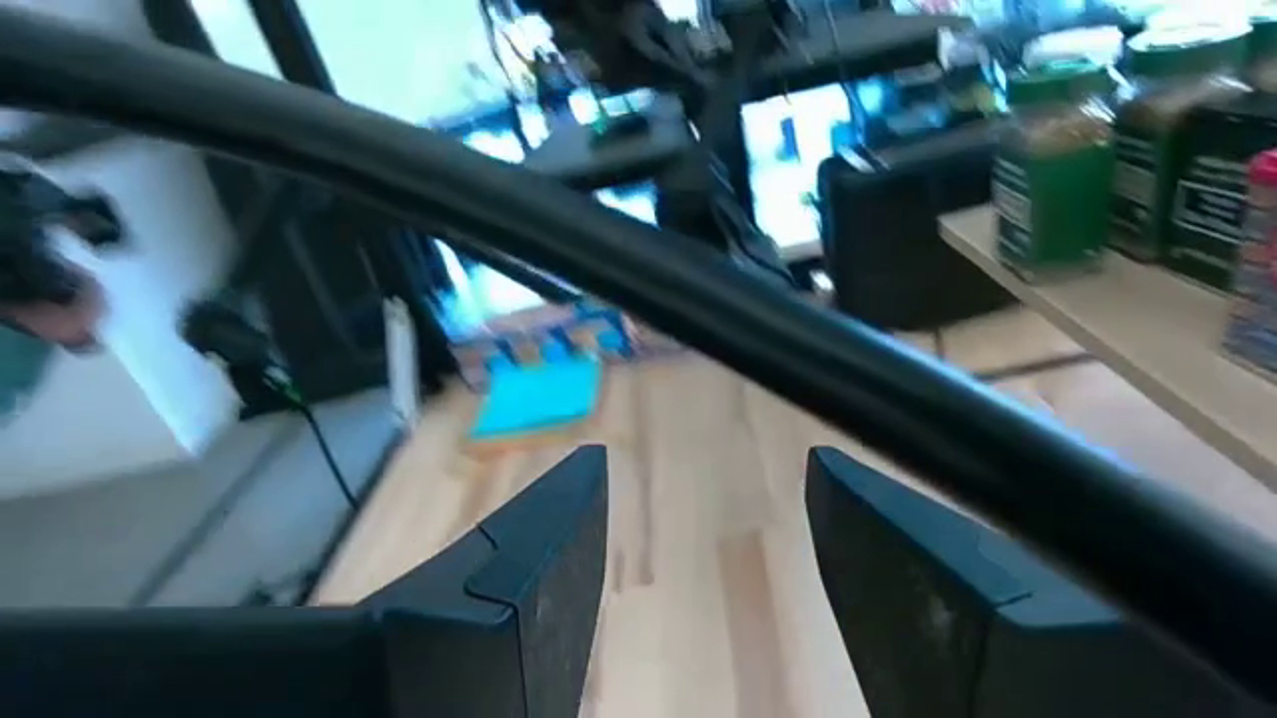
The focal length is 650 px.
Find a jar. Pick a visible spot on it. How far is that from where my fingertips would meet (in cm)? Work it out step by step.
Where the fingertips would meet: pixel (711, 471), depth ≈ 10.9 cm
Jar: pixel (1052, 168), depth ≈ 31.8 cm
Ahead = object depth − fingertip depth = 31.8 − 10.9 = 20.9 cm
Right of the fingertips ≈ 19.0 cm
Down from the fingertips ≈ -11.4 cm
Distance = √(ahead² + right² + down²) = √(20.9² + 19.0² + (-11.4)²) = 30.5 cm
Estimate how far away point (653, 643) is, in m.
0.388
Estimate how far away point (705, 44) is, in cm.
54.4
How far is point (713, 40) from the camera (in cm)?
55.1
